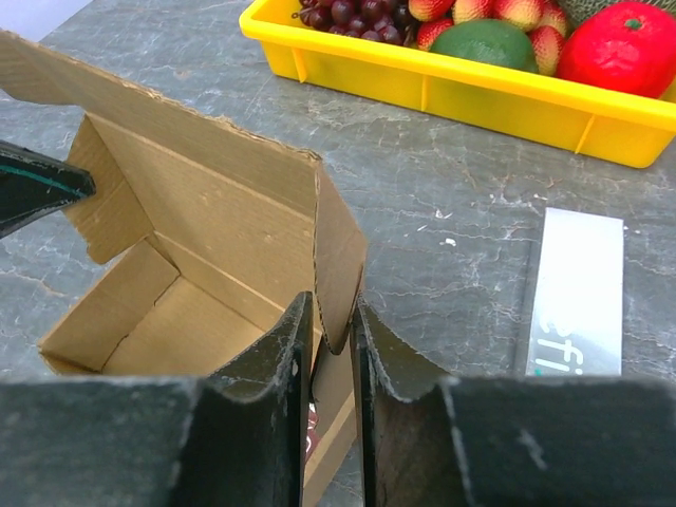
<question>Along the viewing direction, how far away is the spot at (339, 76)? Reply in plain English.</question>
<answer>Along the camera's viewing axis, the spot at (339, 76) is 37.4 cm out.</answer>
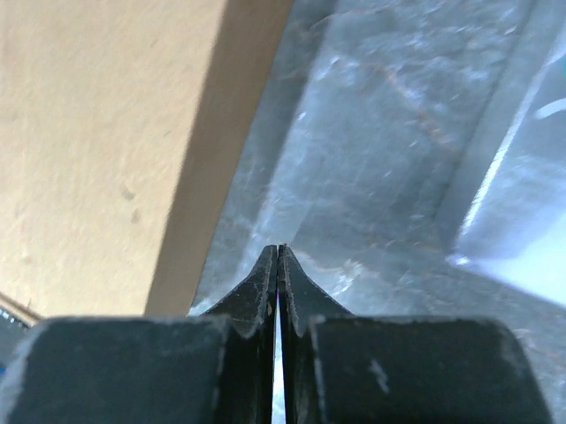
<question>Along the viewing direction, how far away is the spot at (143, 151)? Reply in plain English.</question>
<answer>Along the camera's viewing axis, the spot at (143, 151) is 11.2 cm out.</answer>
